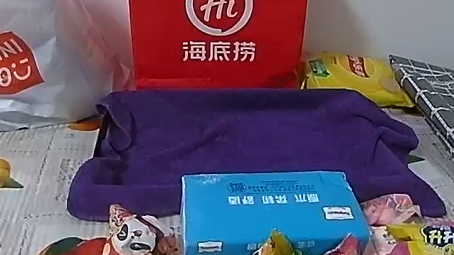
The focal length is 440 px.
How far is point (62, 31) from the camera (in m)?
0.49
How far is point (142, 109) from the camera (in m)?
0.57
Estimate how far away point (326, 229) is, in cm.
34.3
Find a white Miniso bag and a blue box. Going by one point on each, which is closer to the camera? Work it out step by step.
White Miniso bag: pixel (6, 40), depth ~ 47.2 cm
Blue box: pixel (232, 214), depth ~ 35.1 cm
Comparison: 35.1 < 47.2
Closer to the camera: blue box
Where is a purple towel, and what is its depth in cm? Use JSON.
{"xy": [161, 137], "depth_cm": 54.1}
